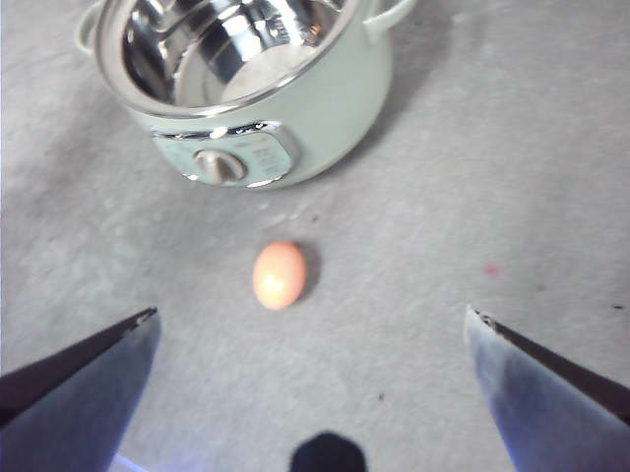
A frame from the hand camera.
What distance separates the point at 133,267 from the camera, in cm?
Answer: I'd estimate 44.5cm.
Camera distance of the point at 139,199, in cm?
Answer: Its depth is about 47.5cm.
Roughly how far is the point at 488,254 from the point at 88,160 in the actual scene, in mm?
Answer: About 445mm.
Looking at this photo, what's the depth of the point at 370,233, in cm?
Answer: Its depth is about 39.4cm.
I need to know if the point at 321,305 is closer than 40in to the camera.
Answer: yes
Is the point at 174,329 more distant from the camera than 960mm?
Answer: no
